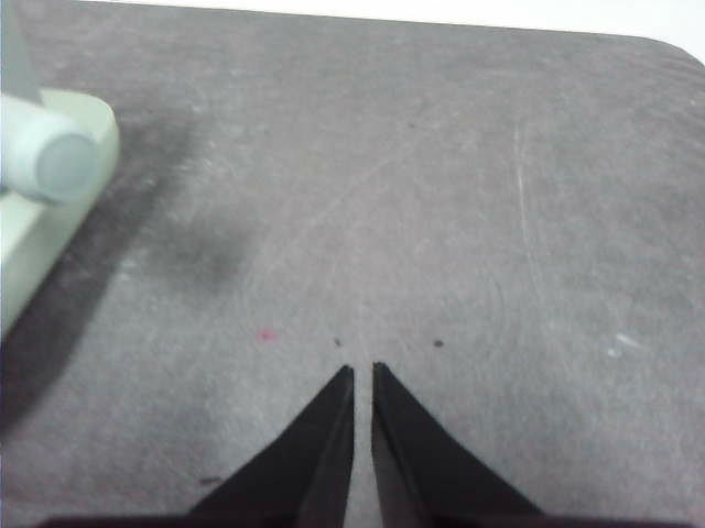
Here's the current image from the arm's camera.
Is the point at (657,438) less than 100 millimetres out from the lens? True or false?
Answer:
false
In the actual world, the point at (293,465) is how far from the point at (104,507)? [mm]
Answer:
153 millimetres
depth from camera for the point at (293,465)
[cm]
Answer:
7.7 centimetres
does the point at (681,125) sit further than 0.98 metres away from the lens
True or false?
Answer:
false
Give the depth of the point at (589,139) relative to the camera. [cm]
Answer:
44.1 centimetres
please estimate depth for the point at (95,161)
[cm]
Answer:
18.0 centimetres
